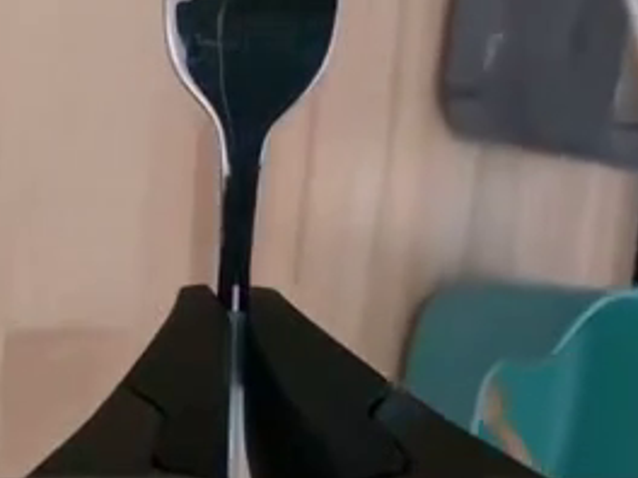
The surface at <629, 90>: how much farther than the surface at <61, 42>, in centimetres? ~14.0 centimetres
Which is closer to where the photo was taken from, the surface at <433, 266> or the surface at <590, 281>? the surface at <433, 266>
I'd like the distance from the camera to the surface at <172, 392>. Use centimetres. ~7.3 centimetres
